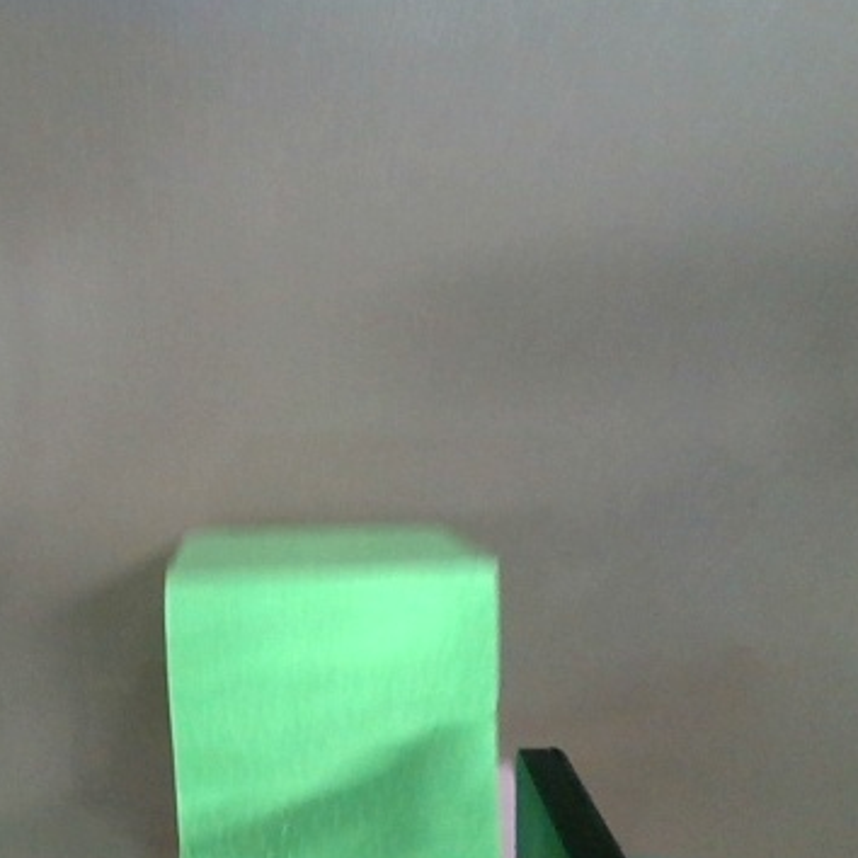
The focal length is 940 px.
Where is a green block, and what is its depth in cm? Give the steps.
Position in the image: (330, 650)
Edge pixels: (173, 717), (495, 708)
Apparent size = √((495 − 173)² + (717 − 708)²) = 322 px
Real size ≈ 5.7 cm
Distance = focal length × real size / apparent size = 940 × 5.7 / 322 = 16.6 cm
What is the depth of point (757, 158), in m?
0.219
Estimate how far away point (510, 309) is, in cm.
22.2
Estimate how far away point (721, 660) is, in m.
0.244
